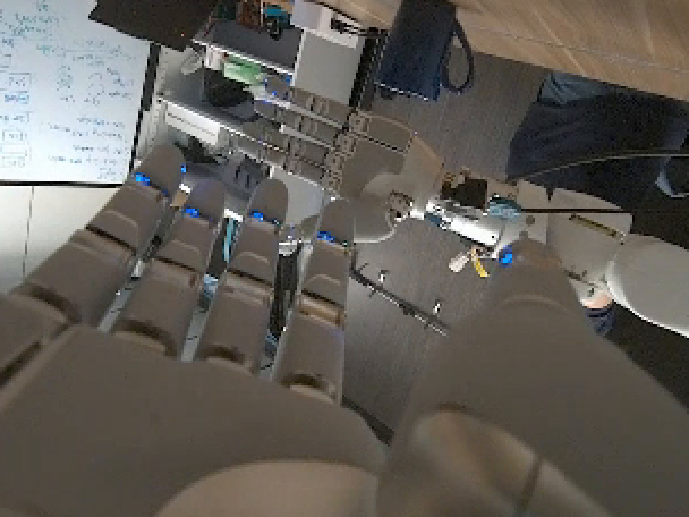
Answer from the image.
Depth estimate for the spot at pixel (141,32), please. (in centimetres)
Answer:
~88.9 cm.
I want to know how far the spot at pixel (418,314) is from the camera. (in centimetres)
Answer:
~220.4 cm.
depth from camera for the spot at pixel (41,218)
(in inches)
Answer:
~92.7 in.
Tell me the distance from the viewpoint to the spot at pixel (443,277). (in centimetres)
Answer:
~217.0 cm.
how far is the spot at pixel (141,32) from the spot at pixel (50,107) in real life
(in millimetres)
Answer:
~1437 mm.
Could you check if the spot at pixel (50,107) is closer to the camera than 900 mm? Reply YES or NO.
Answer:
NO.
